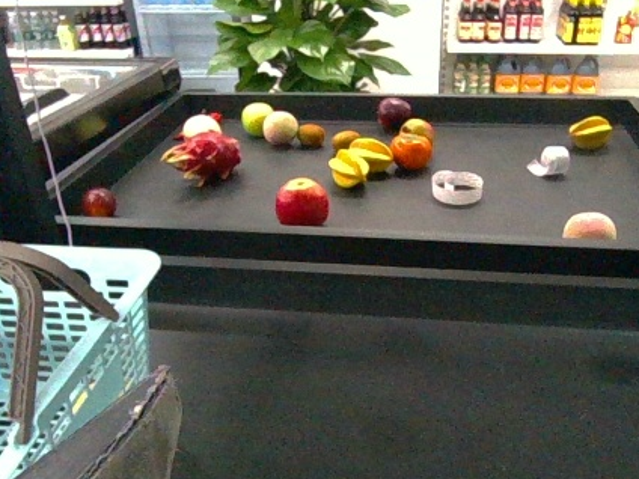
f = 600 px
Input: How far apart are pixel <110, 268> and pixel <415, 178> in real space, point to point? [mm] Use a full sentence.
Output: As the crow flies, pixel <110, 268> to pixel <415, 178> is 728 mm.
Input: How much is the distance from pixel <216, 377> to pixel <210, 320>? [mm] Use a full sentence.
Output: The segment joining pixel <216, 377> and pixel <210, 320> has a length of 117 mm.
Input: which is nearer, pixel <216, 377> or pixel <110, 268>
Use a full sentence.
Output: Of pixel <216, 377> and pixel <110, 268>, the shallower in depth is pixel <110, 268>.
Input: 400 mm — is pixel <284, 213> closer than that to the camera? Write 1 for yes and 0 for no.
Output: 0
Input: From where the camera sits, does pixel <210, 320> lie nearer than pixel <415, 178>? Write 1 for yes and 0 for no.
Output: 1
